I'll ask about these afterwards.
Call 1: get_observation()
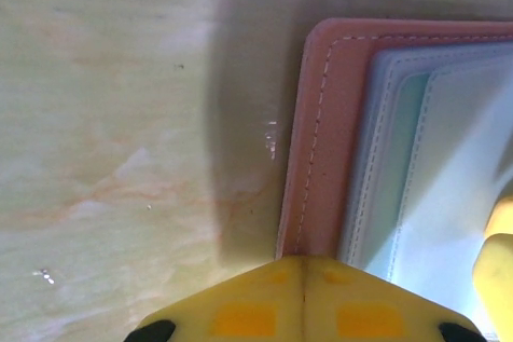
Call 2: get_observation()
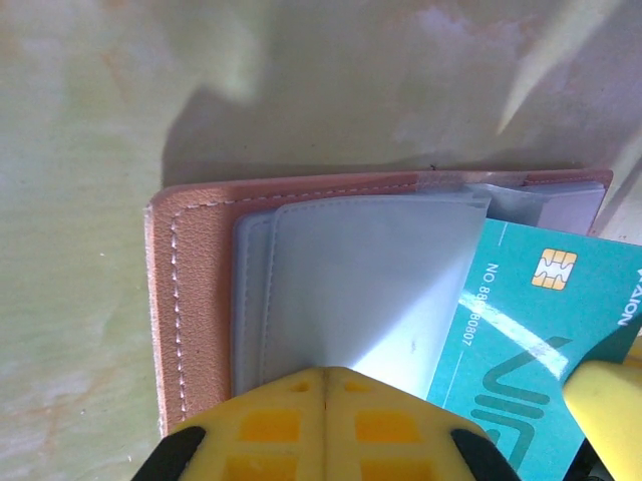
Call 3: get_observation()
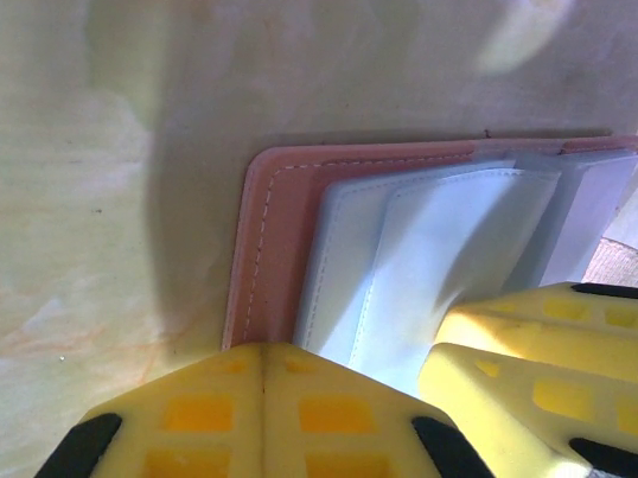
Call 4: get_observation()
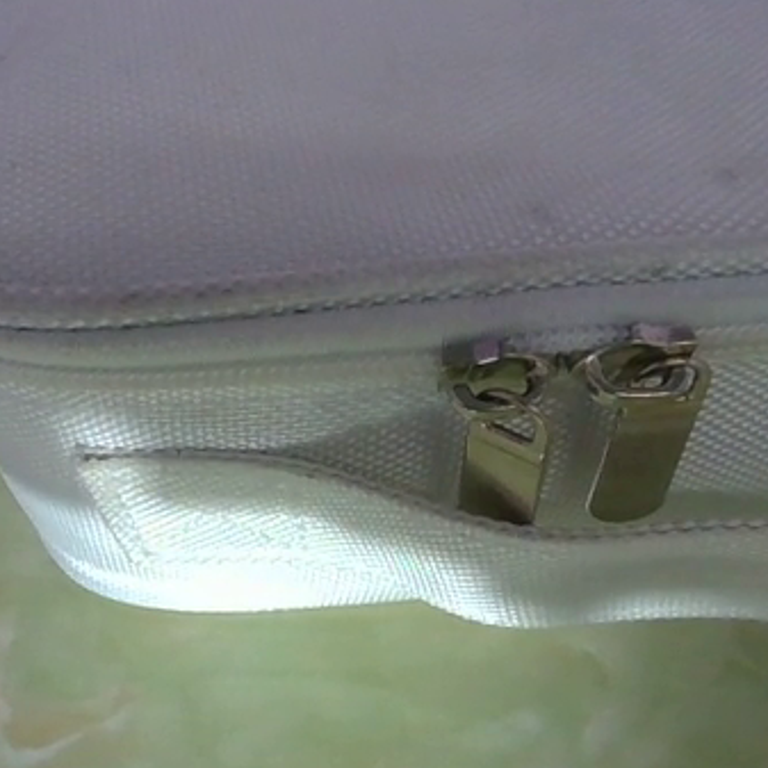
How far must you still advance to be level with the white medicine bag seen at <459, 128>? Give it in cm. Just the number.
4
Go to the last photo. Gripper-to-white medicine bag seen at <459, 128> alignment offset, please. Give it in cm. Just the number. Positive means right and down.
[2, -4]
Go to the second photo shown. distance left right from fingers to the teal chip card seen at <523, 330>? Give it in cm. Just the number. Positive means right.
6
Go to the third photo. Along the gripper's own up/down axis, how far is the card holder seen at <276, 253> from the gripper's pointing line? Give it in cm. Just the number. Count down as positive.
-2
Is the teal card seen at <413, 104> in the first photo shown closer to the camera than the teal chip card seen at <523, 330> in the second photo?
Yes
